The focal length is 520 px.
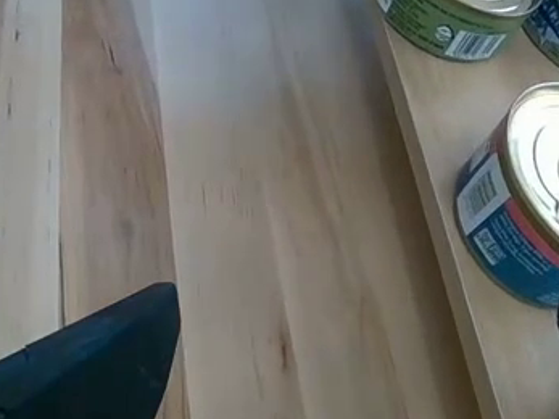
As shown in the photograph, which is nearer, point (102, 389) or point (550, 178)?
point (102, 389)

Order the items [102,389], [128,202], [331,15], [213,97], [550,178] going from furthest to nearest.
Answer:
[331,15], [213,97], [128,202], [550,178], [102,389]

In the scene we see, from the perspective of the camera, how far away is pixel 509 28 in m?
0.251

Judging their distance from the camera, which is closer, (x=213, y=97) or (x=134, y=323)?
(x=134, y=323)

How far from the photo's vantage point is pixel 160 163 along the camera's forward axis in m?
0.245

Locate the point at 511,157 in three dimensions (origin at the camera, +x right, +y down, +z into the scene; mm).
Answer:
(85, -19, 185)

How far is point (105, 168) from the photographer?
23.6 cm

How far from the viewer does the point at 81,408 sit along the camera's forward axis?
7.5cm

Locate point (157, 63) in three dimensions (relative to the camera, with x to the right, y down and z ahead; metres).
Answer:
(-0.061, -0.074, 0.272)

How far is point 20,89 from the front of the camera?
0.802 feet

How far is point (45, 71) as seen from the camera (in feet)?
0.829

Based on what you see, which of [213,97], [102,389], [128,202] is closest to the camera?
[102,389]

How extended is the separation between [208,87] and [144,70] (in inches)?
1.27

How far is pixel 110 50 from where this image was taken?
26.9 centimetres

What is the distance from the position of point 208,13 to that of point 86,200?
0.443 ft

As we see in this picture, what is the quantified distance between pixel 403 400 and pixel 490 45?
0.179 meters

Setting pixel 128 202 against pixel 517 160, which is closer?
pixel 517 160

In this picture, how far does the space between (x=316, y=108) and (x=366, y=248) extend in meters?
0.085

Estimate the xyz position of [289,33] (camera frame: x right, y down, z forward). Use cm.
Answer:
(0.6, -10.4, 30.8)

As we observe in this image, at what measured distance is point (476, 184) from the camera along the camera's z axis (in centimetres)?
20.3

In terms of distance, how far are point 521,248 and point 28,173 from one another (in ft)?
0.654

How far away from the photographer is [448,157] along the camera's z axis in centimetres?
23.2

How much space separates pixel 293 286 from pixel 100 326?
0.494 ft
